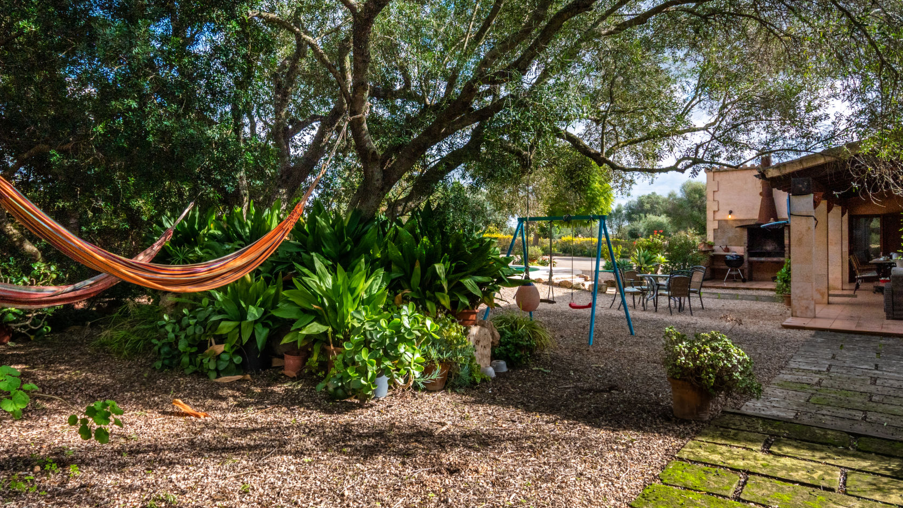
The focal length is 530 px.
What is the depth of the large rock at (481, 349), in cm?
421.5
